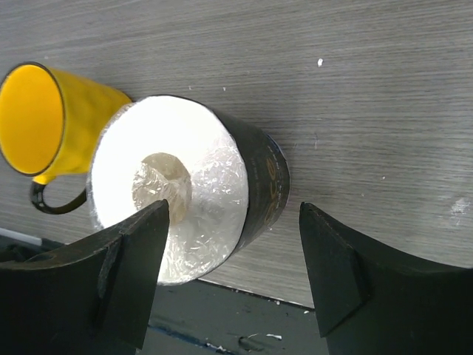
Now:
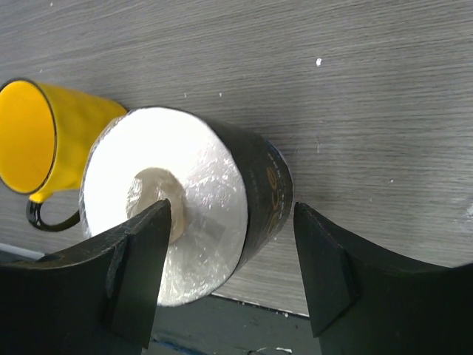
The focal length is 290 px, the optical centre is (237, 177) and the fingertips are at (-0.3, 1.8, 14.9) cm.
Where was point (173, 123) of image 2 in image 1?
[181, 111]
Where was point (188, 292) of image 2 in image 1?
[189, 269]
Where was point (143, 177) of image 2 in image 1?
[149, 162]
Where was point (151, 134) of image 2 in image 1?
[160, 120]
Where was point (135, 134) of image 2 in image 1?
[145, 120]
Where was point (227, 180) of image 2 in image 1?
[230, 166]
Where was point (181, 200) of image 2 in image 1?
[185, 184]
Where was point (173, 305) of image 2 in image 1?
[174, 283]
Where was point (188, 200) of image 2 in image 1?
[193, 183]
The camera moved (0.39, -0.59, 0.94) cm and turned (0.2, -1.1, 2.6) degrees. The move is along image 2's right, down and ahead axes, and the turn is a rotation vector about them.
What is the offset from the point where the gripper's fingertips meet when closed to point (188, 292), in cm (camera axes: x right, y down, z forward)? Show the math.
Same point in image 1: (189, 269)
Lens distortion: small
Corrected for the turn = (189, 269) rotated by (-0.2, 1.1, -2.6) degrees = (199, 272)
Parallax in y = 272 - 292 = -20 px
Pixels from centre = 272 - 177 = 95 px
Depth = (focal length * move down - pixels from centre * move ahead) / parallax = (290 * (-0.59) - 95 * 0.94) / (-20) = (-171.1 - 89.3) / (-20) = -260.4 / (-20) = 13.0 cm
Right of the camera = (x - centre x) * depth / focal length = (188 - 237) * 13.0 / 290 = -2.2 cm
Down from the camera = (y - centre y) * depth / focal length = (292 - 177) * 13.0 / 290 = 5.2 cm
From the fingertips = (right, down, depth) - fingertips = (-2.2, 5.2, 13.0) - (-0.3, 1.8, 14.9) = (-1.9, 3.4, -1.9) cm
Is that point where the fingertips would close? maybe
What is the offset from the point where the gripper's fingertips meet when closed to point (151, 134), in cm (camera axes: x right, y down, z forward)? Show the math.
Same point in image 1: (160, 120)
Lens distortion: small
Corrected for the turn = (160, 120) rotated by (-0.2, 1.1, -2.6) degrees = (164, 125)
Parallax in x = 164 - 151 = 13 px
Pixels from centre = 164 - 237 = -73 px
Depth = (focal length * move right - pixels from centre * move ahead) / parallax = (290 * 0.39 - (-73) * 0.94) / 13 = (113.1 - (-68.62)) / 13 = 181.72 / 13 = 14.0 cm
Right of the camera = (x - centre x) * depth / focal length = (151 - 237) * 14.0 / 290 = -4.2 cm
Down from the camera = (y - centre y) * depth / focal length = (134 - 177) * 14.0 / 290 = -2.1 cm
From the fingertips = (right, down, depth) - fingertips = (-4.2, -2.1, 14.0) - (-0.3, 1.8, 14.9) = (-3.9, -3.9, -0.9) cm
Is that point where the fingertips would close? no
